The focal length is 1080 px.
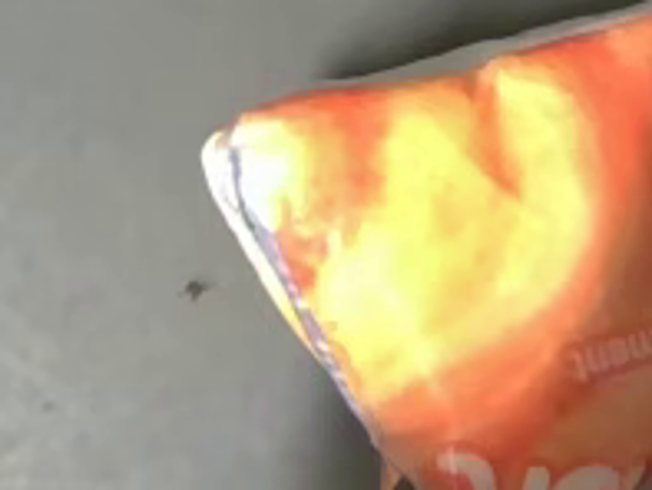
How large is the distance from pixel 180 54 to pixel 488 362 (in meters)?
0.04

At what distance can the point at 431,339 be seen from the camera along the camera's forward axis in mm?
78

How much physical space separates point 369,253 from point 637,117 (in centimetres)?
2.2

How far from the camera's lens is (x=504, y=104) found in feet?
0.26

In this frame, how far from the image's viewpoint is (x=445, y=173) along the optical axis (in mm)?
79

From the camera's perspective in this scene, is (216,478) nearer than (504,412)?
No

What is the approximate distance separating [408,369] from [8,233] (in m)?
0.04

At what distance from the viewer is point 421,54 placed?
0.10 metres

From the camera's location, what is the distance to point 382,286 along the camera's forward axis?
7.9 cm

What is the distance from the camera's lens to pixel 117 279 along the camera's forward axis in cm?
10.6

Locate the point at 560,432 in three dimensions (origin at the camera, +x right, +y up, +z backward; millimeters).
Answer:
(16, -13, -74)

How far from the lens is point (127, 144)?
0.10 m

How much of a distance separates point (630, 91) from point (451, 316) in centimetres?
2.2

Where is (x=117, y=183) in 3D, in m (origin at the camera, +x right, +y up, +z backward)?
(-0.019, 0.006, -0.105)

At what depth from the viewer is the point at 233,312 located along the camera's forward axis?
0.347 feet

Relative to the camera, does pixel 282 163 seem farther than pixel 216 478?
No

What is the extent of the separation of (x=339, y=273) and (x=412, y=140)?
0.01 m

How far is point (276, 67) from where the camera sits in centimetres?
10.3

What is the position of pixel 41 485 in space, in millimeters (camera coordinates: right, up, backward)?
(-25, -22, -108)
